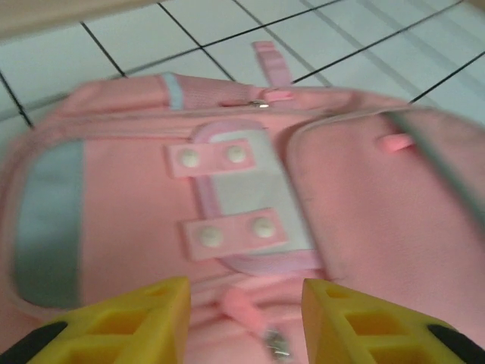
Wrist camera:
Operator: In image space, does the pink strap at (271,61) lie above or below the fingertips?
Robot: In the frame, the pink strap at (271,61) is above the fingertips.
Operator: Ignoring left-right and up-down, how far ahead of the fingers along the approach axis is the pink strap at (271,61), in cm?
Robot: 32.4 centimeters along the approach axis.
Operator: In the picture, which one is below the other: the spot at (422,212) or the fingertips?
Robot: In the picture, the fingertips are below the spot at (422,212).
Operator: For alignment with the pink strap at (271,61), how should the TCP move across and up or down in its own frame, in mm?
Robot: It's 34 millimeters right and 44 millimeters up.
